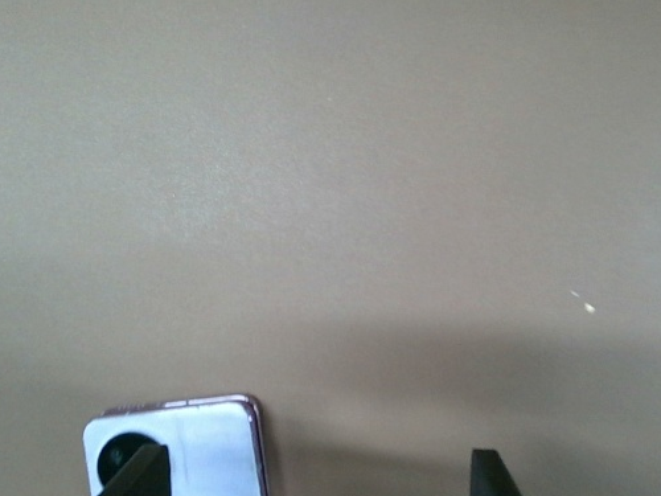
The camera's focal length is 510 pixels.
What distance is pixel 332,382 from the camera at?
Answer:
22.6 cm
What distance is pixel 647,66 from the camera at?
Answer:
21.7 cm
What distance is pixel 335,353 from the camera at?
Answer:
22.6 cm
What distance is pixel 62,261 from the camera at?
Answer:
24.0 cm
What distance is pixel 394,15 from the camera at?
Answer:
22.9 cm
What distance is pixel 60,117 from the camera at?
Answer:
24.2 cm
